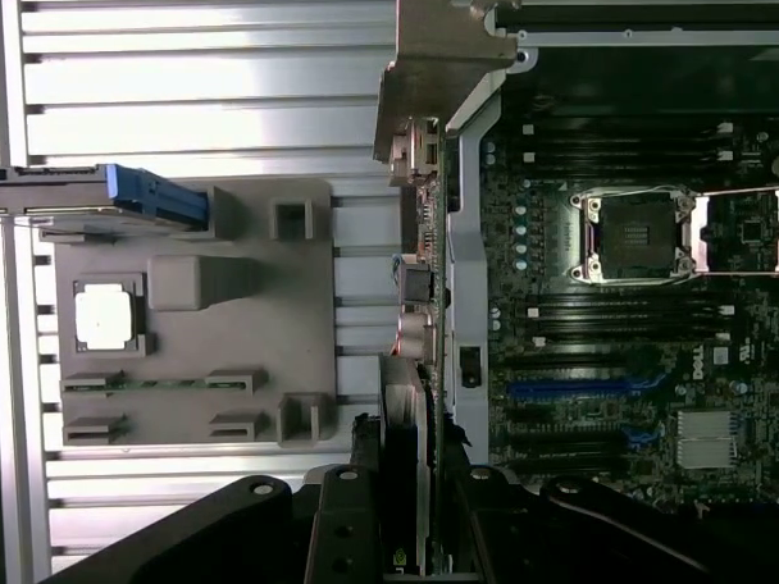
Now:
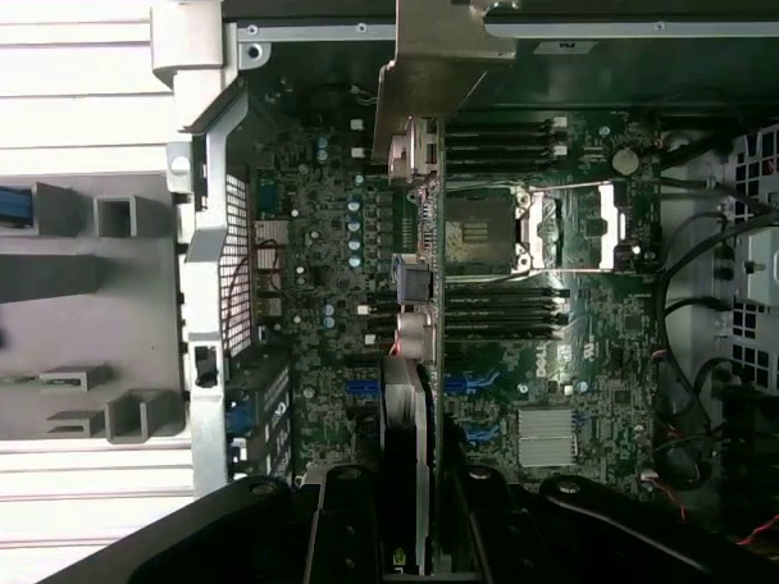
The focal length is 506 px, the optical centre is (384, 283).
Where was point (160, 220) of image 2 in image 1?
[322, 223]
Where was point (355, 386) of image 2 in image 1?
[520, 388]
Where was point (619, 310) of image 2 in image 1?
[775, 313]
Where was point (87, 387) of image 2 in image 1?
[252, 390]
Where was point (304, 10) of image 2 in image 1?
[573, 17]
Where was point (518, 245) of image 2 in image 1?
[678, 248]
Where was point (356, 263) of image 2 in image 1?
[523, 266]
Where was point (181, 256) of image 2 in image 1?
[337, 259]
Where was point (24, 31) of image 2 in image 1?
[185, 38]
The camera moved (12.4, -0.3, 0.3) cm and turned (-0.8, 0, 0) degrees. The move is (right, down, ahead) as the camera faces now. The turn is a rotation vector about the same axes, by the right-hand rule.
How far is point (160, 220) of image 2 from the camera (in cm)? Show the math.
In image 1: (322, 223)
Lens distortion: small
Without the rotation = (322, 223) rotated by (0.8, 0, 0) degrees = (322, 216)
Parallax in x = 322 - 160 = 162 px
Pixels from centre = 322 - 384 = -62 px
Depth = (focal length * move right - pixels from centre * move ahead) / parallax = (506 * 12.4 - (-62) * 0.3) / 162 = (6274.4 - (-18.6)) / 162 = 6293 / 162 = 38.8 cm
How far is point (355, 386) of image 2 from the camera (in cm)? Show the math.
In image 1: (520, 388)
Lens distortion: small
Without the rotation = (520, 388) rotated by (0.8, 0, 0) degrees = (520, 381)
Parallax in x = 520 - 355 = 165 px
Pixels from centre = 520 - 384 = 136 px
Depth = (focal length * move right - pixels from centre * move ahead) / parallax = (506 * 12.4 - 136 * 0.3) / 165 = (6274.4 - 40.8) / 165 = 6233.6 / 165 = 37.8 cm
